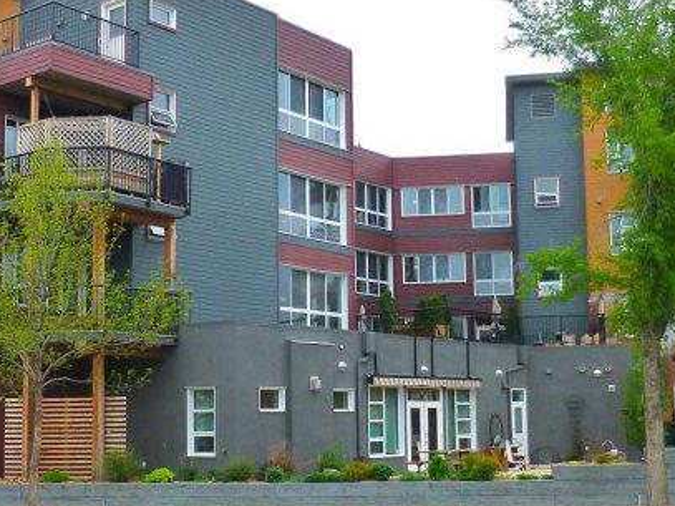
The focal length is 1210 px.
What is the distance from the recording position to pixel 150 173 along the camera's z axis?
1123 inches

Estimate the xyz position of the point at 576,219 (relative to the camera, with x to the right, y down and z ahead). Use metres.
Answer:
(9.55, -1.33, 48.51)

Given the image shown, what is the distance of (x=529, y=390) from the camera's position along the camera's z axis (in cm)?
4022

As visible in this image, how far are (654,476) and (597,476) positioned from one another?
65.6 inches

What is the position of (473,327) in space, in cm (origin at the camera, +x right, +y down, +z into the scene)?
(486, 267, 4329)

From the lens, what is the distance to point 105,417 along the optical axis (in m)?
27.2

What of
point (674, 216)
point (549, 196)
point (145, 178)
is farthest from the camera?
point (549, 196)

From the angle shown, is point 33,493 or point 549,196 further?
point 549,196

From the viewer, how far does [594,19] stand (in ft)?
70.0

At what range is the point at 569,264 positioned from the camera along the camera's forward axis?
21.1m

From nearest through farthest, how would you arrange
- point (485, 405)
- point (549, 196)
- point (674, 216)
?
point (674, 216) < point (485, 405) < point (549, 196)

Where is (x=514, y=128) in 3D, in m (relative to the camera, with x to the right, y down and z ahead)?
(7.30, -5.12, 49.81)

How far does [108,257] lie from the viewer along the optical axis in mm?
29568

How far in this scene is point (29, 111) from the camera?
97.5 feet

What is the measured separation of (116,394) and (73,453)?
2125 millimetres

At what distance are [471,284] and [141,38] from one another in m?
23.4

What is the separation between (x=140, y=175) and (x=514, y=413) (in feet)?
56.0

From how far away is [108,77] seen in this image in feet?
95.3

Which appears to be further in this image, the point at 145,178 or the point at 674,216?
the point at 145,178

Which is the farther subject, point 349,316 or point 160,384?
point 349,316

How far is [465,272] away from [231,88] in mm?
19587

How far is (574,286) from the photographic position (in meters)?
21.3

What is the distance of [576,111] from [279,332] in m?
10.1
